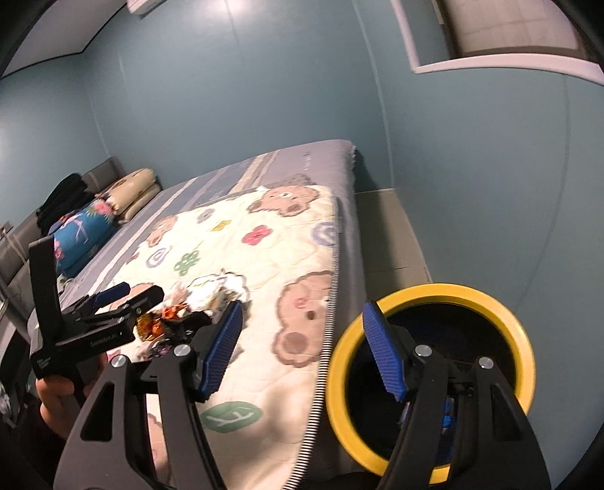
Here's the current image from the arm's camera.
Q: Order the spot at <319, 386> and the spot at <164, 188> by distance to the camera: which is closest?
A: The spot at <319, 386>.
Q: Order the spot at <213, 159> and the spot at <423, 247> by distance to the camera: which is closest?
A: The spot at <423, 247>.
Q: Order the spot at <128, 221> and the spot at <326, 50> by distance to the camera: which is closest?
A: The spot at <326, 50>.
